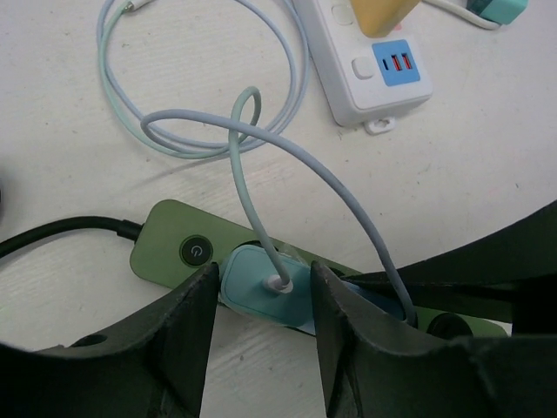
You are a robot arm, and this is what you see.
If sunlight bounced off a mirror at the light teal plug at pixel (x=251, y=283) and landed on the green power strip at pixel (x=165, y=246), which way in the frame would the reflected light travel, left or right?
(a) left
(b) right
(a) left
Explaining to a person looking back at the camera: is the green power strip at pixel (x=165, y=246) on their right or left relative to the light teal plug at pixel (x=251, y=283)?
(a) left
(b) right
(b) right
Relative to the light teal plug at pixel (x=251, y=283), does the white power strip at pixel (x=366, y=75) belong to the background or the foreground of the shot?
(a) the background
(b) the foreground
(a) the background
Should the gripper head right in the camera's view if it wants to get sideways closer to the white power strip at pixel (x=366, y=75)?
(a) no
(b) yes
(b) yes
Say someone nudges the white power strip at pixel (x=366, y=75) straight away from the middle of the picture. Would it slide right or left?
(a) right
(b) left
(a) right
